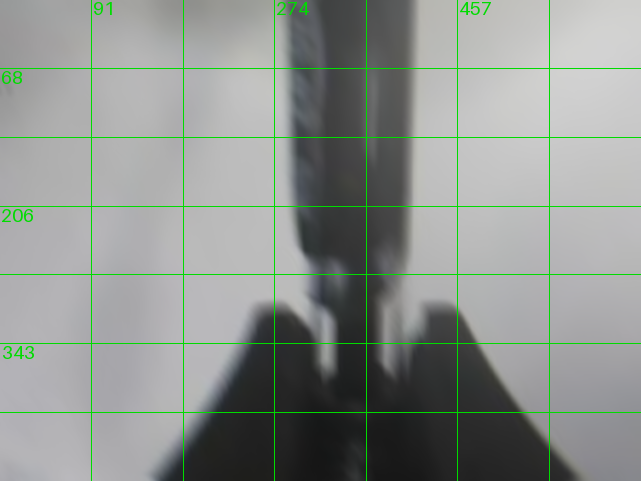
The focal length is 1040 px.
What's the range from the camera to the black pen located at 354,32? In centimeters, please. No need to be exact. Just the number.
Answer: 9
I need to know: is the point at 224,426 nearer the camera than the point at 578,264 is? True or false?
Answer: true
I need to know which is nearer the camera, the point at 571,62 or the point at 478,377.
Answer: point at 478,377
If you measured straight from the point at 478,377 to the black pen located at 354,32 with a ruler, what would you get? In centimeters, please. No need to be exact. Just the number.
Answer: 3
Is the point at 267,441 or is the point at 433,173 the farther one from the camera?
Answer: point at 433,173
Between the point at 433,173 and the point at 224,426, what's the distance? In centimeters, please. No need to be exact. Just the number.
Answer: 15
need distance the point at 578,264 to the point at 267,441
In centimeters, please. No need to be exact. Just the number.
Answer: 15
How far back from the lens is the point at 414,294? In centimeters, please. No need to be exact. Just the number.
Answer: 23
